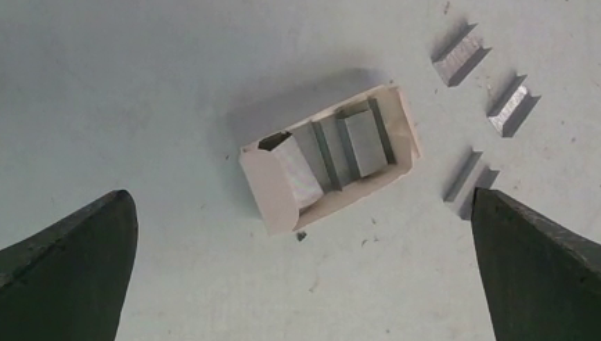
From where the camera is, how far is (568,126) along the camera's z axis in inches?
10.76

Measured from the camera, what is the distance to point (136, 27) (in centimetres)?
18.4

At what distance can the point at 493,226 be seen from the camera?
0.13 metres

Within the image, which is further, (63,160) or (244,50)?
(244,50)

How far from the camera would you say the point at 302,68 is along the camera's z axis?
0.21m

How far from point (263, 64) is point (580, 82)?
0.16m

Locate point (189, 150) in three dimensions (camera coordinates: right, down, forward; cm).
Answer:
(-3.6, -0.7, 19.3)

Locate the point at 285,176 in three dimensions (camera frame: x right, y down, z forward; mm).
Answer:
(-4, 2, 187)

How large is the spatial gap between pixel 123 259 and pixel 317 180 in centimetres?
8.7

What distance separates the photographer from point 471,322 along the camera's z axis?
0.25 m

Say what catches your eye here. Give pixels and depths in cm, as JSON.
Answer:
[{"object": "small beige tray", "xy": [327, 158], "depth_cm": 21.1}]

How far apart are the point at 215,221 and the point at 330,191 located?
4.4 cm

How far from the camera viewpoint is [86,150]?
17.8cm

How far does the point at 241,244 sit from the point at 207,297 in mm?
20

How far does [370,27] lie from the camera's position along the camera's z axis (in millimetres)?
222

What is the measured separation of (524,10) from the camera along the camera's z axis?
25.9 centimetres

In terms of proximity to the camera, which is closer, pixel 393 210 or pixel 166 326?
pixel 166 326

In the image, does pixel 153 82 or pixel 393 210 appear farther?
pixel 393 210
